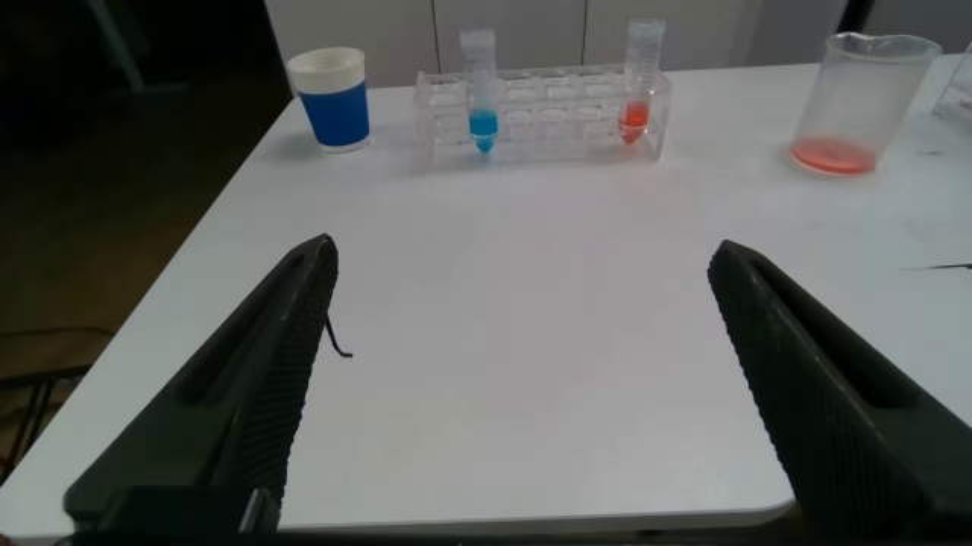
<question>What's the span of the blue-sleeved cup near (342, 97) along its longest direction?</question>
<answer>That's around 10.6 cm.</answer>
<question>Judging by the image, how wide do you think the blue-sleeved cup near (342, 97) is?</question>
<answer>The blue-sleeved cup near (342, 97): about 6.5 cm.</answer>
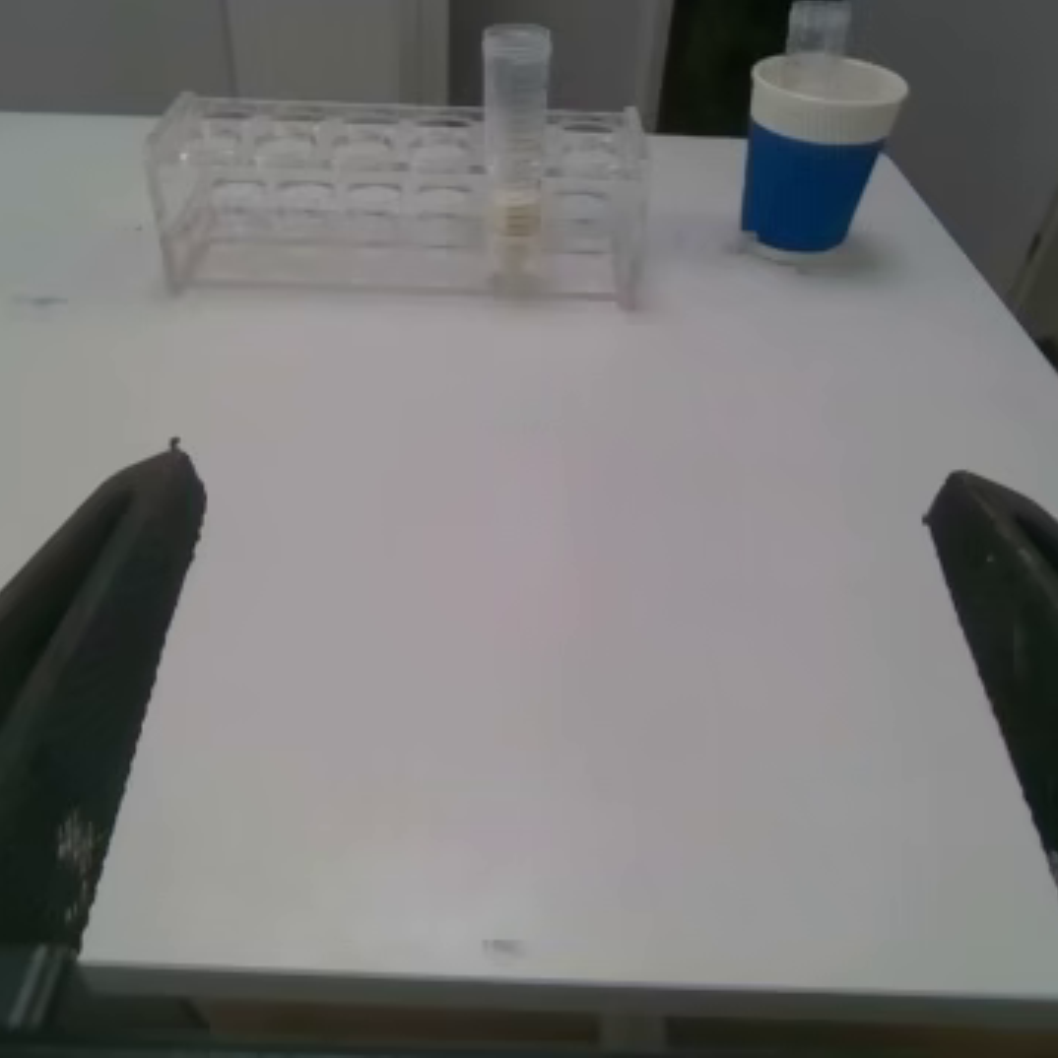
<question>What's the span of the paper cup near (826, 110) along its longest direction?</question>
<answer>That's around 9.6 cm.</answer>
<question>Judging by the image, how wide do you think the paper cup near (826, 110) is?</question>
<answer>The paper cup near (826, 110): about 6.3 cm.</answer>
